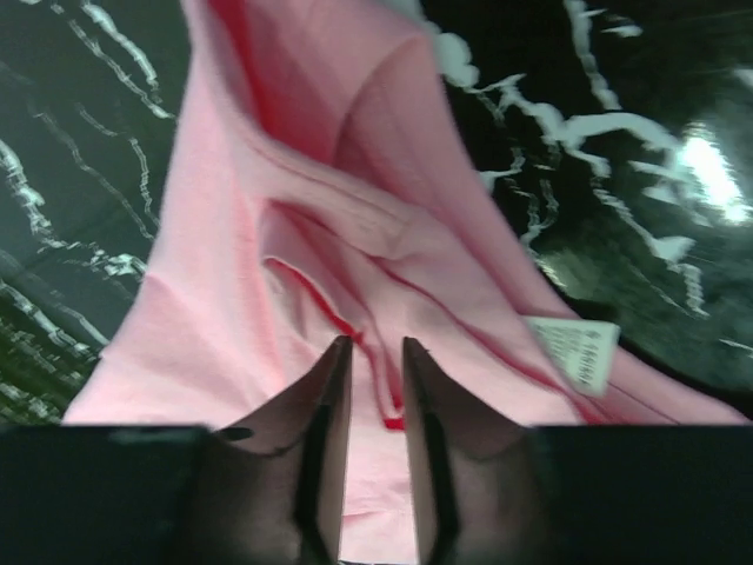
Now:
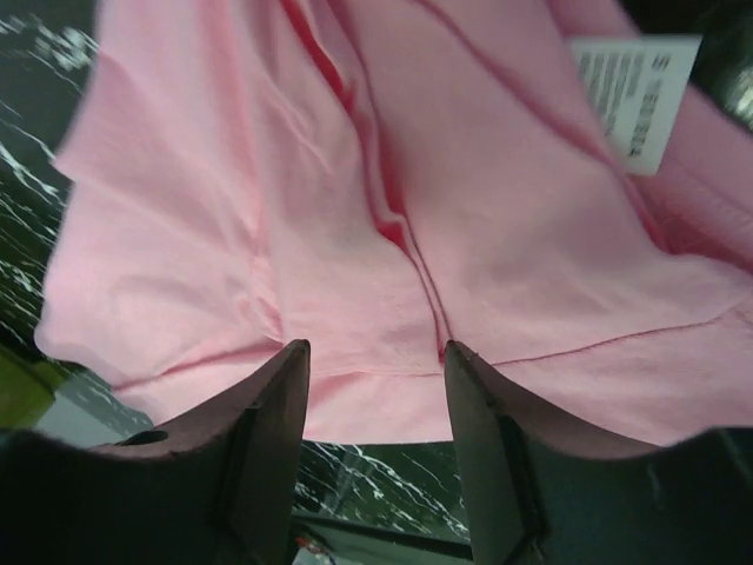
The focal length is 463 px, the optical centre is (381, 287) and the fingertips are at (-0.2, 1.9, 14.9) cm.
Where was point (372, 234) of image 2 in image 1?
[379, 424]
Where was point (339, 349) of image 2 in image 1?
[353, 494]
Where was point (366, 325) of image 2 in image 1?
[376, 476]
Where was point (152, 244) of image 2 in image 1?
[179, 398]
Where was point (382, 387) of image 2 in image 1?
[394, 522]
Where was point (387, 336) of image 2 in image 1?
[395, 486]
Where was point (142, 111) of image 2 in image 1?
[180, 313]
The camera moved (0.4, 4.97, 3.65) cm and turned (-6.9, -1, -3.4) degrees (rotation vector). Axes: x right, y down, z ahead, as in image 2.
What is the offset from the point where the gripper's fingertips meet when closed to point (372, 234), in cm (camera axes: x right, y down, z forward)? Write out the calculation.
Match in image 1: (379, 424)
Lens distortion: small
With the camera's turn undone = (379, 424) rotated by (6.9, 1, 3.4) degrees = (381, 365)
Shift in y = 365 − 234 = 131 px
Pixels from centre = 365 − 287 = 78 px
Depth = (focal length × move down − pixels from centre × move ahead) ÷ shift = (463 × 4.97 − 78 × 3.65) ÷ 131 = (2301.11 − 284.7) ÷ 131 = 2016.41 ÷ 131 = 15.4 cm
Right of the camera = (x − centre x) × depth ÷ focal length = (372 − 381) × 15.4 ÷ 463 = -0.3 cm
Down from the camera = (y − centre y) × depth ÷ focal length = (234 − 287) × 15.4 ÷ 463 = -1.8 cm
Offset = (right, down, depth) − fingertips = (-0.3, -1.8, 15.4) − (-0.2, 1.9, 14.9) = (-0.1, -3.7, 0.5) cm
Between the fingers? no
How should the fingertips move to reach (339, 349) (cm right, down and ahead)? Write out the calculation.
Match in image 1: (353, 494)
Lens distortion: small
With the camera's turn undone = (353, 494) rotated by (6.9, 1, 3.4) degrees = (352, 428)
Shift in y = 428 − 349 = 79 px
Pixels from centre = 428 − 287 = 141 px
Depth = (focal length × move down − pixels from centre × move ahead) ÷ shift = (463 × 4.97 − 141 × 3.65) ÷ 79 = (2301.11 − 514.65) ÷ 79 = 1786.46 ÷ 79 = 22.6 cm
Right of the camera = (x − centre x) × depth ÷ focal length = (339 − 381) × 22.6 ÷ 463 = -2.1 cm
Down from the camera = (y − centre y) × depth ÷ focal length = (349 − 287) × 22.6 ÷ 463 = 3.0 cm
Offset = (right, down, depth) − fingertips = (-2.1, 3.0, 22.6) − (-0.2, 1.9, 14.9) = (-1.9, 1.1, 7.7) cm
Between the fingers? no
